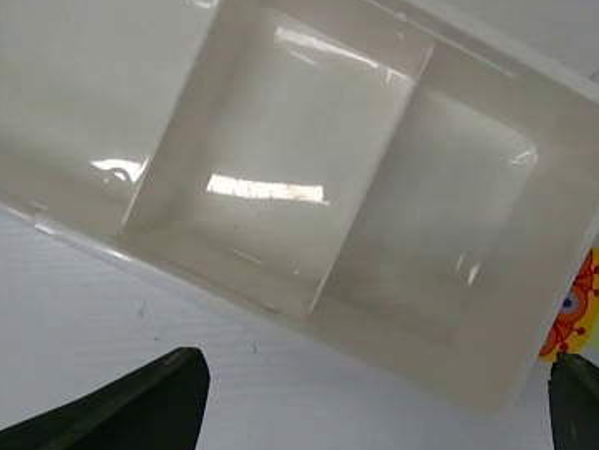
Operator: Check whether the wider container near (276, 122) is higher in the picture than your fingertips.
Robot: Yes.
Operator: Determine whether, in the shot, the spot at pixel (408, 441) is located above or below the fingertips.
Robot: In the shot, the spot at pixel (408, 441) is below the fingertips.
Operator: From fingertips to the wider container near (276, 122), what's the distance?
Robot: I estimate 21.8 cm.
